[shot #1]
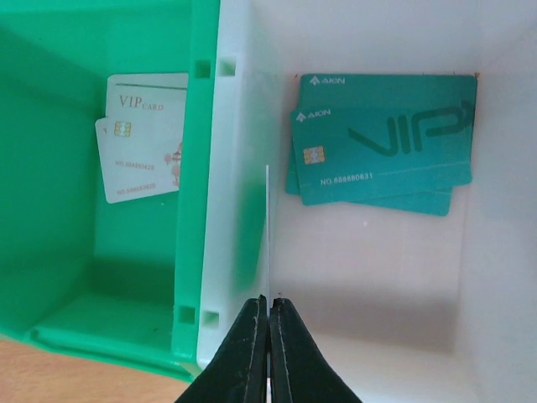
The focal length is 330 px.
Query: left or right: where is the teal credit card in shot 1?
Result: right
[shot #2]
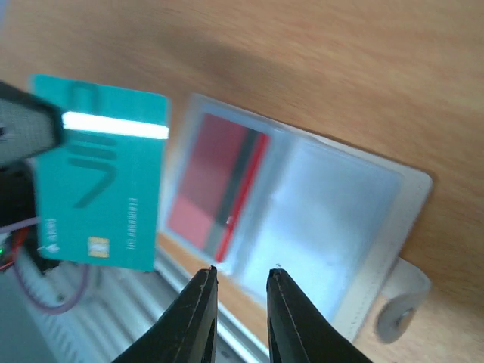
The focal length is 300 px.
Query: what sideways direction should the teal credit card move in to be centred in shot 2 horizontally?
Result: right
